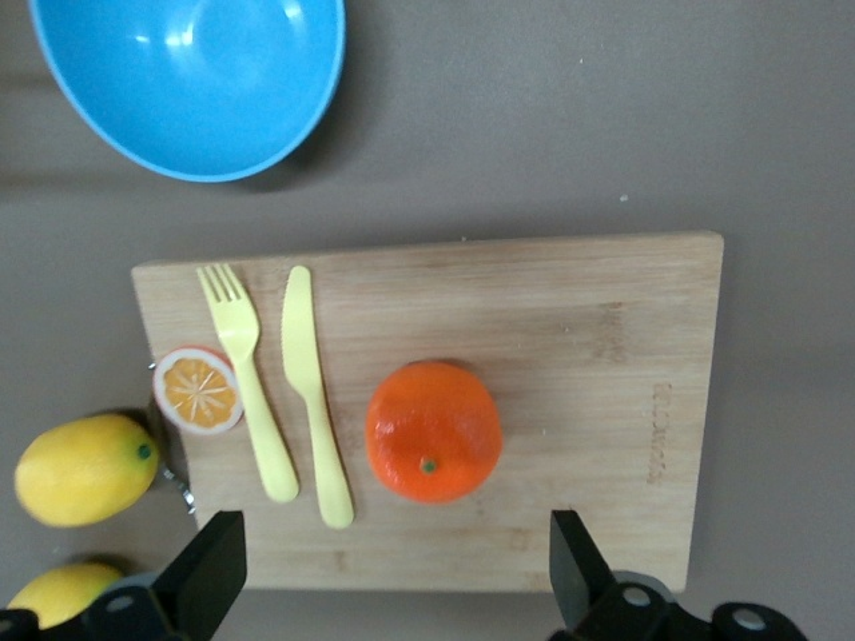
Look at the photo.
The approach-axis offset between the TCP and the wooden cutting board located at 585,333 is 13.1 centimetres.
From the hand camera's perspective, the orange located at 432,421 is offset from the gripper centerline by 0.6 centimetres up.
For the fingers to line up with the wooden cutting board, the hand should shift 9.7 centimetres to the right.
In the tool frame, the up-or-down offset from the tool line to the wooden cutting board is 4.7 centimetres up.
